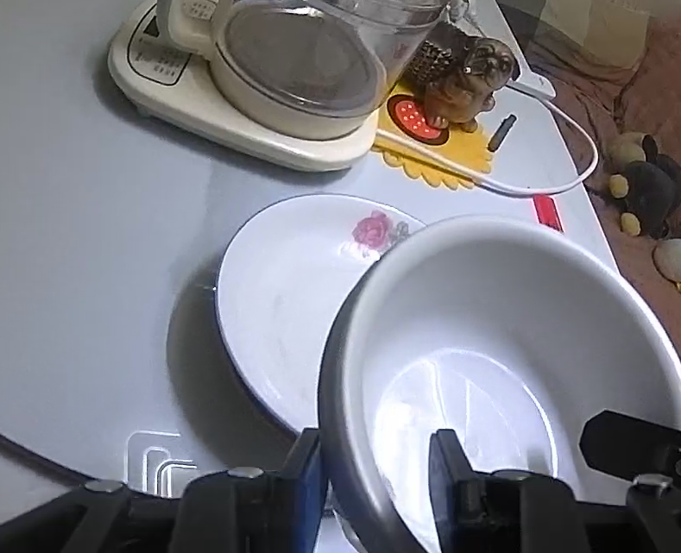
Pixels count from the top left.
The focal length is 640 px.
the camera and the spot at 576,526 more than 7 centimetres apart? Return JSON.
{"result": true}
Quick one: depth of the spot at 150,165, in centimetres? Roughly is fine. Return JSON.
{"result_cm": 47}
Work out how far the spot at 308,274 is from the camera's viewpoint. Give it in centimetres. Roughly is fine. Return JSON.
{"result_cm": 45}
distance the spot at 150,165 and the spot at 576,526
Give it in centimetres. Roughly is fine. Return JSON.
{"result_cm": 44}
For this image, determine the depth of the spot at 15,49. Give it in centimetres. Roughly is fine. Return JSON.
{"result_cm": 48}
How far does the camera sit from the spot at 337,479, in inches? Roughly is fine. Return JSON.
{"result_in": 5}
